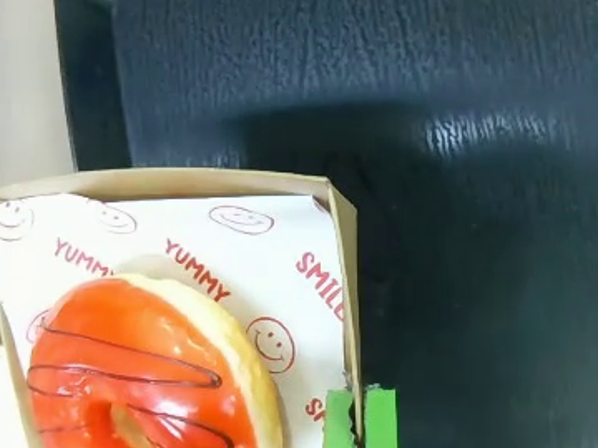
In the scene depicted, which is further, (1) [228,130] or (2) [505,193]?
(1) [228,130]

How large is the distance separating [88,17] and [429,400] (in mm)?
260

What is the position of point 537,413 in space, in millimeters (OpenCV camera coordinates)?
(118, 94, 273)

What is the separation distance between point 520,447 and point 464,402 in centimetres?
4.0

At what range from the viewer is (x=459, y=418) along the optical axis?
28.5 cm

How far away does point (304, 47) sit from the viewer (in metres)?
0.268

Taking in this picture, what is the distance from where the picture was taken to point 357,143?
27.1cm

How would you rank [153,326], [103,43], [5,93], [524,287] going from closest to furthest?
1. [153,326]
2. [524,287]
3. [103,43]
4. [5,93]

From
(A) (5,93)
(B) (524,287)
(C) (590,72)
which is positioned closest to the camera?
(C) (590,72)

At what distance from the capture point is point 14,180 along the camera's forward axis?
34.0 centimetres

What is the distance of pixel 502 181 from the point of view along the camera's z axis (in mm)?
255

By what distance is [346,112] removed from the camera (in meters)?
0.269

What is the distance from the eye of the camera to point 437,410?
0.287 meters

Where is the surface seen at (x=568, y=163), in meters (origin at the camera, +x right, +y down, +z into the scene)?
(0.118, -0.028, 0.245)

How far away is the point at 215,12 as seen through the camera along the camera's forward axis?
277 mm

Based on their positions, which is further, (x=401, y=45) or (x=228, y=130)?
(x=228, y=130)

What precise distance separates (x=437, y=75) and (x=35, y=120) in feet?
0.739

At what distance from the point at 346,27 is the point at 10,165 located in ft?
0.711

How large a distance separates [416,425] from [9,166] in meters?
0.278

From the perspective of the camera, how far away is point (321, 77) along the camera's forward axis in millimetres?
269

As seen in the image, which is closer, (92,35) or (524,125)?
(524,125)

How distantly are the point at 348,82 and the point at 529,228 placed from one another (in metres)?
0.104

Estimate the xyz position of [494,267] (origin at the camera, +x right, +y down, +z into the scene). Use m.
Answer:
(0.089, 0.020, 0.265)
